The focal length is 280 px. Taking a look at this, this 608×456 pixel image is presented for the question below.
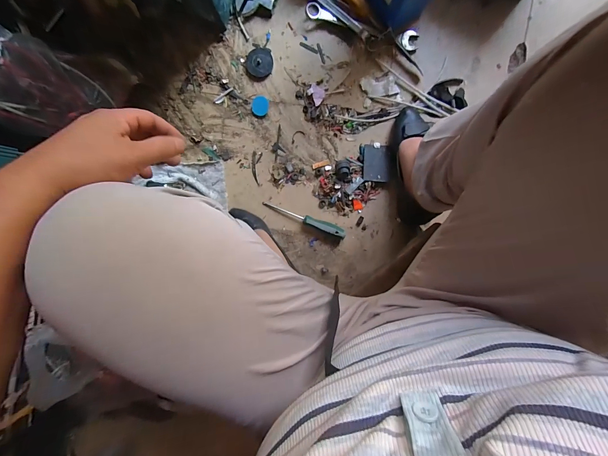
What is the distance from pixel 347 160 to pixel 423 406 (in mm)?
516

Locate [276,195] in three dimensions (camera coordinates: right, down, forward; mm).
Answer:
(-62, -72, 627)

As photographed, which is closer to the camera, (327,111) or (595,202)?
(595,202)

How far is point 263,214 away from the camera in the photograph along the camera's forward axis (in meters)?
0.630

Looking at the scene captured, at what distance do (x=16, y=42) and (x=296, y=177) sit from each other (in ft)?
1.672

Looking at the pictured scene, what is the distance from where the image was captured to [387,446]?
5.58 inches

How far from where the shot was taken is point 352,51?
600 mm

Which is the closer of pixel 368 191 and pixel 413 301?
pixel 413 301

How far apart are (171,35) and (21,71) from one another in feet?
0.920

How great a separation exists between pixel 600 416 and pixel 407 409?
0.078m

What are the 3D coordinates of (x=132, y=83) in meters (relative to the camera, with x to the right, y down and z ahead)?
(-0.359, -0.303, 0.592)

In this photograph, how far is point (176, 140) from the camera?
11.23 inches

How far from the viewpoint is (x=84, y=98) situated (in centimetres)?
52.1

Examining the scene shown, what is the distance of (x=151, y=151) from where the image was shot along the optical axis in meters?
0.258

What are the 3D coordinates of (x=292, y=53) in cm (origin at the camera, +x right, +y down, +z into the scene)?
(-2.4, -37.3, 60.5)

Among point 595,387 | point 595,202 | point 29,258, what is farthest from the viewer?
point 595,202

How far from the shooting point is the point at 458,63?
59.1 cm

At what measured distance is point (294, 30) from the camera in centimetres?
60.0

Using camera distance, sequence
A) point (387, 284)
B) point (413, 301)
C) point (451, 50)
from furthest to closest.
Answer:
point (451, 50)
point (387, 284)
point (413, 301)

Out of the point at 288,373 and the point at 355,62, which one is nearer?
the point at 288,373

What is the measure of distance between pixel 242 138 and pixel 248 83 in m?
0.118

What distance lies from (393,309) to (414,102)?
468 mm

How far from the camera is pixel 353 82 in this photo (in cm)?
60.1
